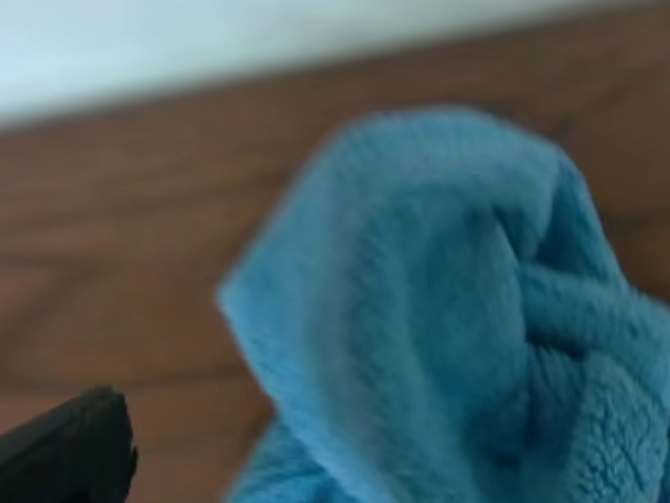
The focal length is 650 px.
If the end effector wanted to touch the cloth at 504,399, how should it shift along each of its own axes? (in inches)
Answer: 0.8 to the right, 1.7 down, 2.4 forward
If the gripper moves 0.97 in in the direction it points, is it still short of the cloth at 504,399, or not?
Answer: Yep.
